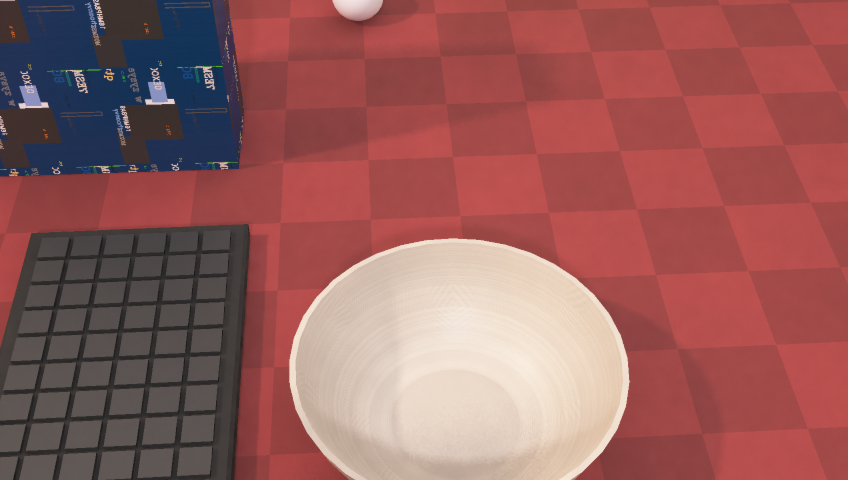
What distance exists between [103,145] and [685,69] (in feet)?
1.360

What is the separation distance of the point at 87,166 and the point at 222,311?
169 mm

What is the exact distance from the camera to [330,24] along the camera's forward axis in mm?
811

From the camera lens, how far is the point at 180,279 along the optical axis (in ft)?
1.979

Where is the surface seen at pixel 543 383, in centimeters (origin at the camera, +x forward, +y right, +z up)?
(56.1, 6.4, -7.6)

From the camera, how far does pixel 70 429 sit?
0.532 m

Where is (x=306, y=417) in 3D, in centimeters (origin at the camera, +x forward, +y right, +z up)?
(49.1, -5.5, -8.3)

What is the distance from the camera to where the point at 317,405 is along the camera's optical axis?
1.715ft

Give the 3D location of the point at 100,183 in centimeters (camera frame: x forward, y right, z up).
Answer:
(68.4, -21.0, 3.7)

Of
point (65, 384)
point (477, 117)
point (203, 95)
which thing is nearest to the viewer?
point (65, 384)

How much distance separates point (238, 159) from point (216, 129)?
1.25 inches

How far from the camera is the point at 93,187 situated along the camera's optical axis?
0.681 meters

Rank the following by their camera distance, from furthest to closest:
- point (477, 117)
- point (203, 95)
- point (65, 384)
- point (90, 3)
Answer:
point (477, 117), point (203, 95), point (90, 3), point (65, 384)

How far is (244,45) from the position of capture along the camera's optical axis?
0.791 meters

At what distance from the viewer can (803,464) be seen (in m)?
0.541

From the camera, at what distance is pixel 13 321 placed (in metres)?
0.584

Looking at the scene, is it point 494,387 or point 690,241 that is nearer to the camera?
point 494,387

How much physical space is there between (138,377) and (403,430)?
14.2 cm

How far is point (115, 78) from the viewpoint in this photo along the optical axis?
2.087 ft

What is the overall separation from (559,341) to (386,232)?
5.74 inches

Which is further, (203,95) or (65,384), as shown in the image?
(203,95)

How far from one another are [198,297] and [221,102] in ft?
0.433

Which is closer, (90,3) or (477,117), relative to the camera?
(90,3)
